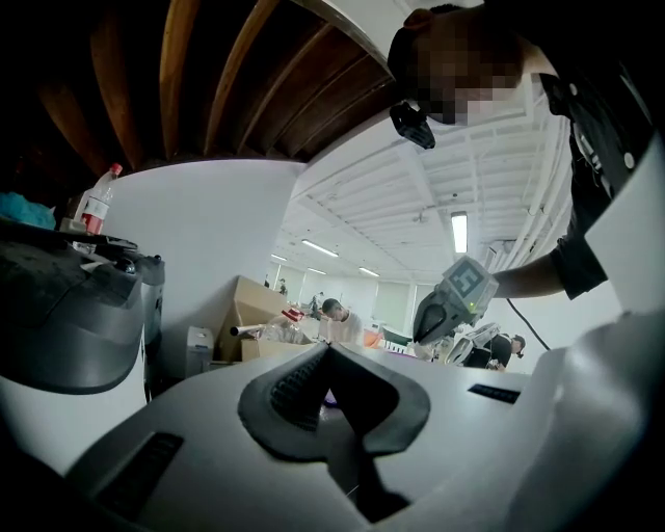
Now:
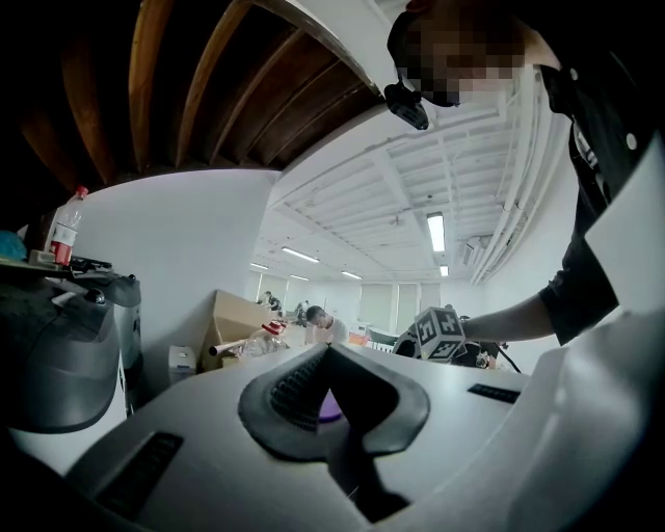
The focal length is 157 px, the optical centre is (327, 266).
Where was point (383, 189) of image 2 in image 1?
[408, 185]
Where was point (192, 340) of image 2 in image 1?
[211, 322]
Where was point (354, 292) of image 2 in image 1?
[371, 289]
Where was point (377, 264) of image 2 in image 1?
[396, 262]
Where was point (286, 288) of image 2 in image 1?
[303, 280]
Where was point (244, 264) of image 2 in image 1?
[265, 254]
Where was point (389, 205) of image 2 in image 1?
[412, 202]
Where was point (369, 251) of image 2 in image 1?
[389, 249]
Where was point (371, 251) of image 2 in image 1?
[391, 249]
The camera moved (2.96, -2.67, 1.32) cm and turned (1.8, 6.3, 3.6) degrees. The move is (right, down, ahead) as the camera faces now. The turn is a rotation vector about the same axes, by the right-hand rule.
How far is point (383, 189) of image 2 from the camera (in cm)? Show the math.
Match in image 1: (408, 185)
Lens distortion: too large to triangulate
Depth by eye ≈ 177.2 cm
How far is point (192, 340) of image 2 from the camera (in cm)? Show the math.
Match in image 1: (211, 322)
Lens distortion: too large to triangulate
Depth by eye ≈ 95.2 cm
